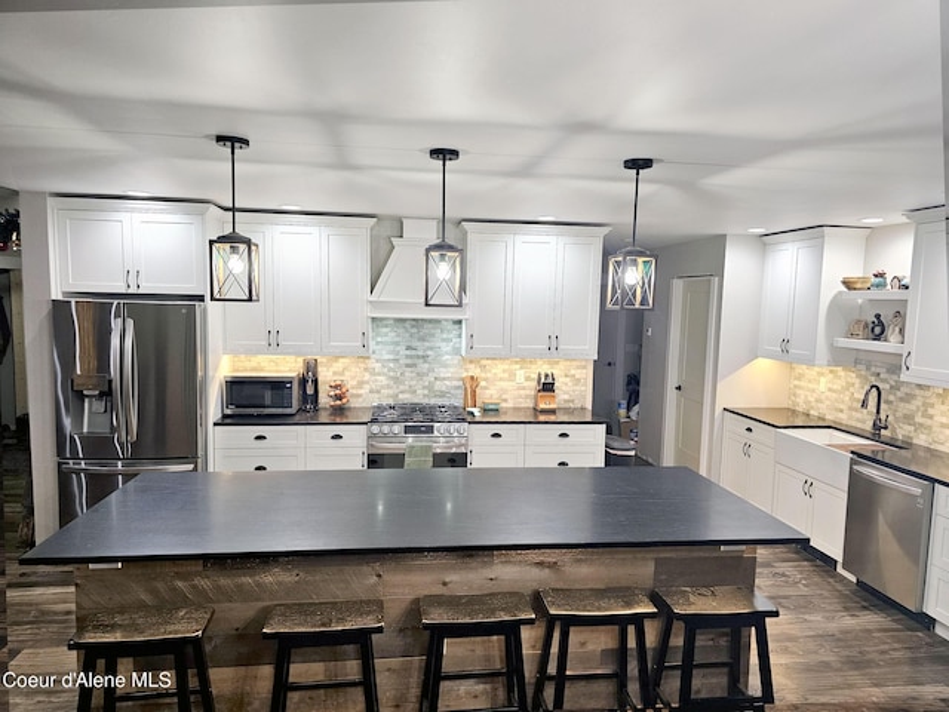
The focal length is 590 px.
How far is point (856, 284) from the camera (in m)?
4.430
